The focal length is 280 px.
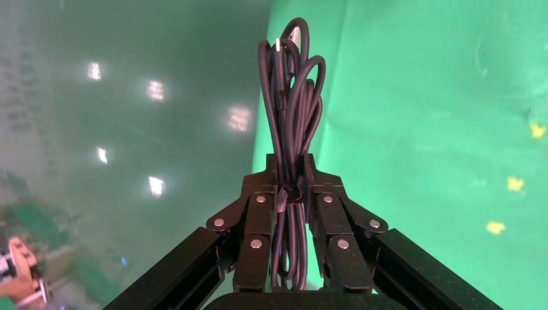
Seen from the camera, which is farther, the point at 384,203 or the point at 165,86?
the point at 165,86

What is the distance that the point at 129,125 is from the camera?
0.648 metres

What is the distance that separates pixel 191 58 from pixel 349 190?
1.149ft

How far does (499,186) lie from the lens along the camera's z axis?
1.045 feet

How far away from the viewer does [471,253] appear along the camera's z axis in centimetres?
35.5

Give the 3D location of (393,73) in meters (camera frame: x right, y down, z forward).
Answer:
(0.144, -0.103, 0.340)

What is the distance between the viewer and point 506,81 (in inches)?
11.30

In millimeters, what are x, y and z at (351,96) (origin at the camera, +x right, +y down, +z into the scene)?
(103, -82, 374)

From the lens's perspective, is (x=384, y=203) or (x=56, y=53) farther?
(x=56, y=53)

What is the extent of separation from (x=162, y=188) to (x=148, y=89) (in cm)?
22.8

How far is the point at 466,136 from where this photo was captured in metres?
0.320

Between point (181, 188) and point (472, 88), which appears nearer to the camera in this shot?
point (472, 88)

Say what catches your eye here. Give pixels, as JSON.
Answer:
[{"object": "cable", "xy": [291, 97]}]

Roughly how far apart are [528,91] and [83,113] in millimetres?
889

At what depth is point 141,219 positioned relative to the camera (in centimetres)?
75.0

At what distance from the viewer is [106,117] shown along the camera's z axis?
68.6 cm

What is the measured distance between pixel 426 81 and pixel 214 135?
0.352m

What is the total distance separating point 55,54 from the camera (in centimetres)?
71.9
